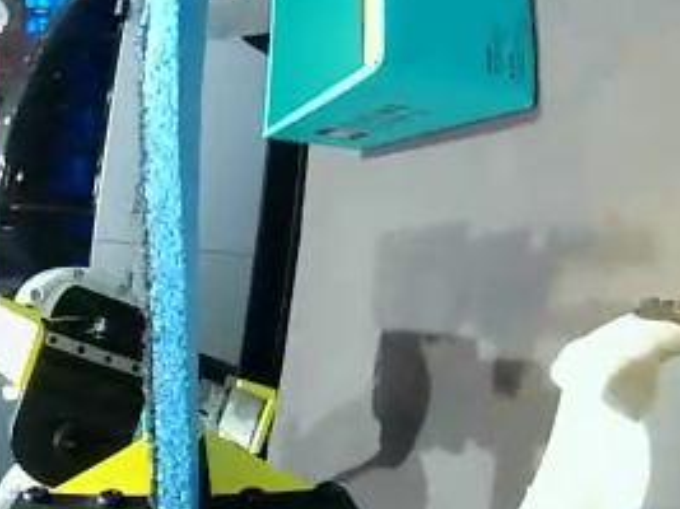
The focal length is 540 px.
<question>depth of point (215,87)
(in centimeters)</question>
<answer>~252.6 centimeters</answer>
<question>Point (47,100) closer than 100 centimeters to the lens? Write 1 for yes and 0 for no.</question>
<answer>0</answer>
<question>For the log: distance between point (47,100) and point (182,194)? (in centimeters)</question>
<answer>~267.4 centimeters</answer>
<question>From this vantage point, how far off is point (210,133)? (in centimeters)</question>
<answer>~254.0 centimeters</answer>
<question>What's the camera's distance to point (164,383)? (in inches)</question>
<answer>~3.0 inches</answer>
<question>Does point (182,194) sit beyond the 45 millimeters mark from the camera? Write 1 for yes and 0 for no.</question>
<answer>1</answer>
